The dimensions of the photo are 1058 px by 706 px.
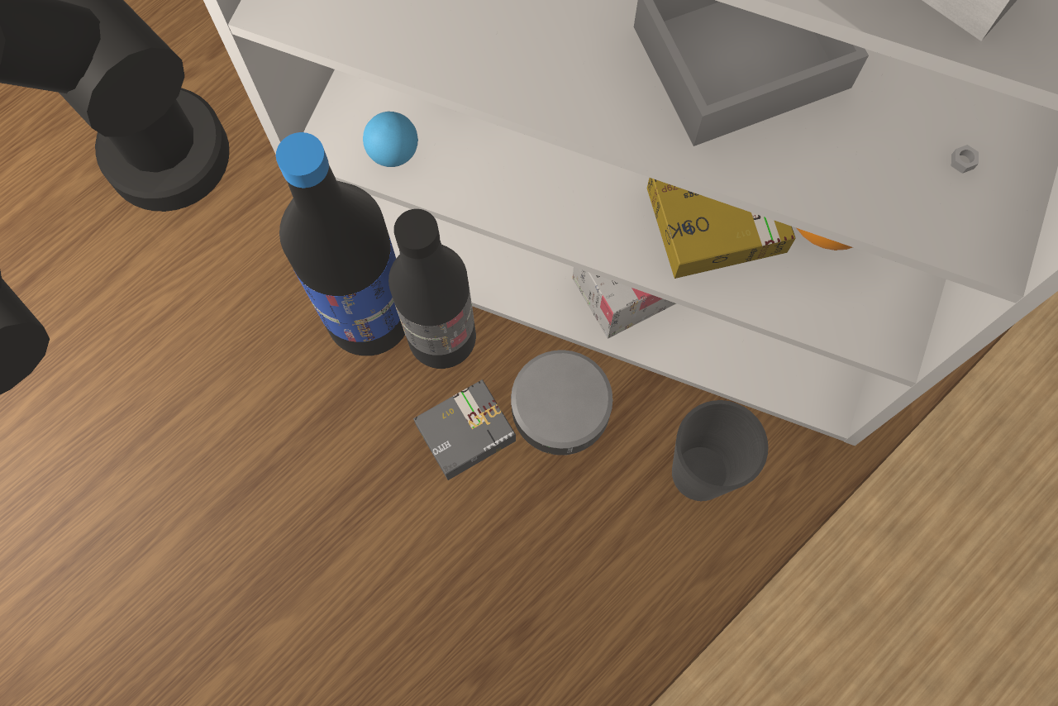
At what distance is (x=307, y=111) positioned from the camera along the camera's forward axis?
0.806 m

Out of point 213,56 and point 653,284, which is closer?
point 653,284

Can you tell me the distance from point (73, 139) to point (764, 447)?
2.262ft

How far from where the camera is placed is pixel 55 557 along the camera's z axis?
2.949 feet

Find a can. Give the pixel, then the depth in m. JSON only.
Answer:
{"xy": [561, 402], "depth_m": 0.902}

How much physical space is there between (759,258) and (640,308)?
0.152m

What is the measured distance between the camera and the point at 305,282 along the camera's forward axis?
2.631ft

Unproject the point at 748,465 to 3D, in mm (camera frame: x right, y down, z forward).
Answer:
(172, 88, 850)

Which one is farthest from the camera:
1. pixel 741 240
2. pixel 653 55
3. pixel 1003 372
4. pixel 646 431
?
pixel 1003 372

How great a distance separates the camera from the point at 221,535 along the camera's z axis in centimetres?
90.4

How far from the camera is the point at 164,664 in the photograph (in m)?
0.873

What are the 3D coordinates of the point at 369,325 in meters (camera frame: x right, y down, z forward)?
(-0.129, -0.022, 0.879)

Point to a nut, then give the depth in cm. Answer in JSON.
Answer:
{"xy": [967, 153], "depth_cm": 61.3}

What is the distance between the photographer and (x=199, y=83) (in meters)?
1.032

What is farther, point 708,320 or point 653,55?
point 708,320

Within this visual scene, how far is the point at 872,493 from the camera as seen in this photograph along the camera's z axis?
1.848m

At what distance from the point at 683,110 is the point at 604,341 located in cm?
35.6

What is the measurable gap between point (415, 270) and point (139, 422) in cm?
32.5

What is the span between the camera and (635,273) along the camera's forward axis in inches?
30.68
